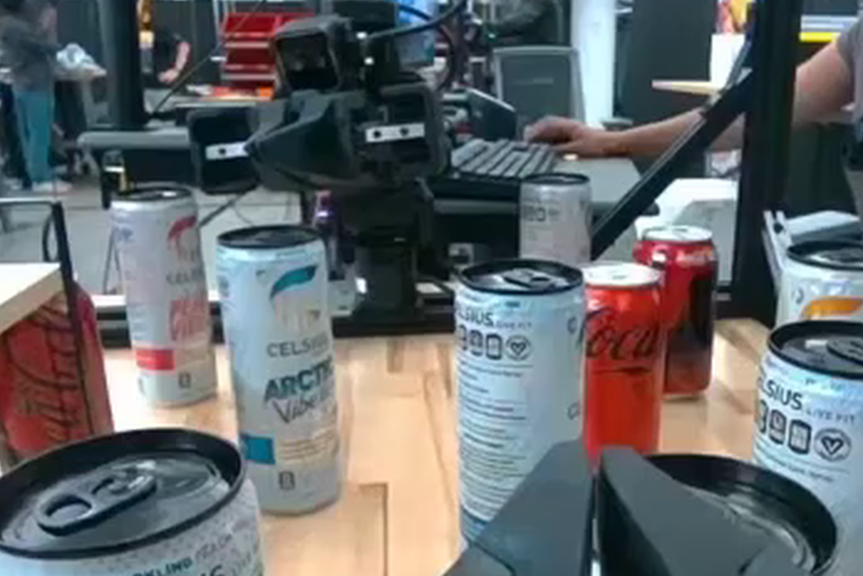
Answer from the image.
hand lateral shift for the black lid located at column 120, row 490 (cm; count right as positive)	-9.7
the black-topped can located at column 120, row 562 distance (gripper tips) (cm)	9.9
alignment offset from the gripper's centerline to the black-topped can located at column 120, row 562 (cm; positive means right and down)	-8.7, 3.7
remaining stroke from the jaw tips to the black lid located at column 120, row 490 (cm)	5.5
